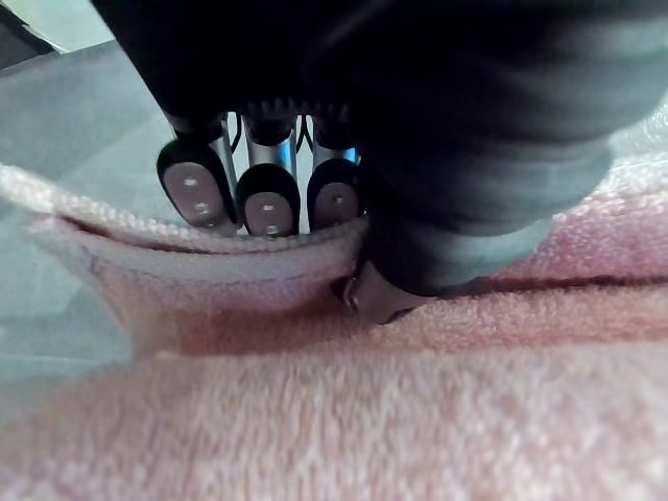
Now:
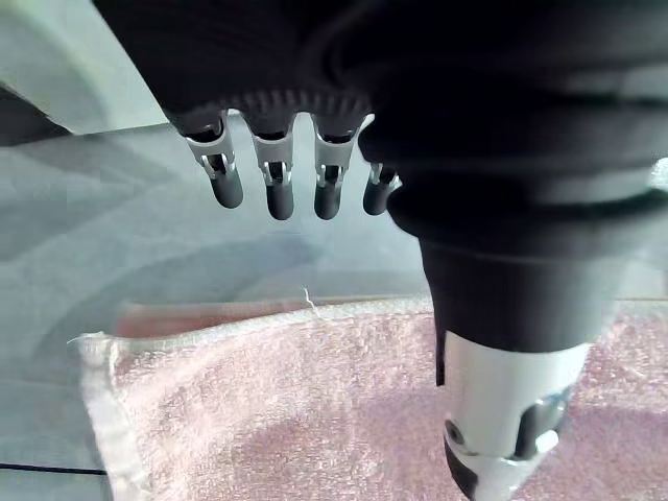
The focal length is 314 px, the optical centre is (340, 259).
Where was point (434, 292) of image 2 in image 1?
on the gripper
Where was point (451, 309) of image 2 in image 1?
on the gripper
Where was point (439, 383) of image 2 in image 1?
on the gripper
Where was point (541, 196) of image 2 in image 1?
on the gripper
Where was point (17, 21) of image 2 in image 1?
out of view
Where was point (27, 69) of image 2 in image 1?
out of view
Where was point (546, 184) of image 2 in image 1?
on the gripper
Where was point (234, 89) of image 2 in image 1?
on the gripper
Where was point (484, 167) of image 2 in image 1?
on the gripper
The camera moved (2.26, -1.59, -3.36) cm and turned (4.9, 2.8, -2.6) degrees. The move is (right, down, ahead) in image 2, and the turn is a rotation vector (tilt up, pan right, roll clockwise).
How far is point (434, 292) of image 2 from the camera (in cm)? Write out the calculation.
Same point in image 1: it moves with the camera, so can't triangulate
Depth by eye: about 6.6 cm
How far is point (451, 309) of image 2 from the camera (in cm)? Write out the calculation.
Same point in image 1: it moves with the camera, so can't triangulate
Depth by eye: about 6.2 cm
